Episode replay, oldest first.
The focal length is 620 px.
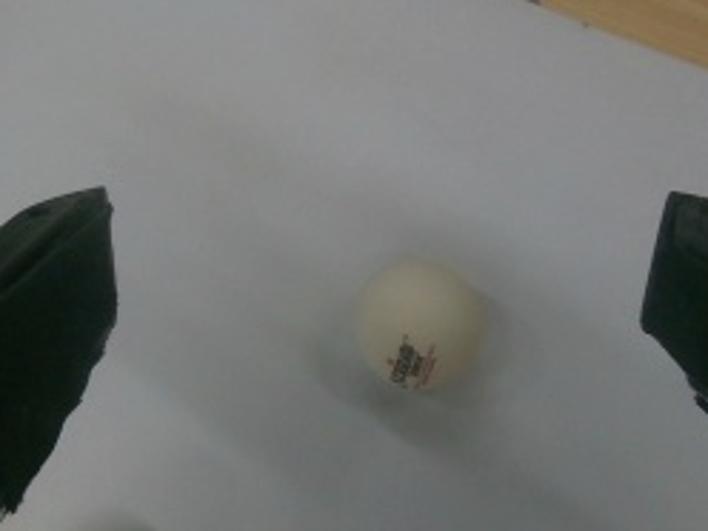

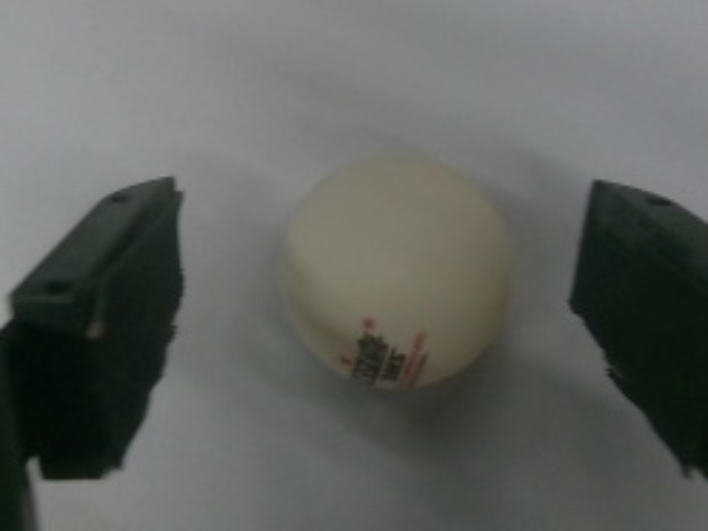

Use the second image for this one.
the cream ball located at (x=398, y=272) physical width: 3.6 centimeters
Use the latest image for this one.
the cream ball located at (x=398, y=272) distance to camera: 9.2 centimeters
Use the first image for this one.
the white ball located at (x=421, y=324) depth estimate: 17.7 centimeters
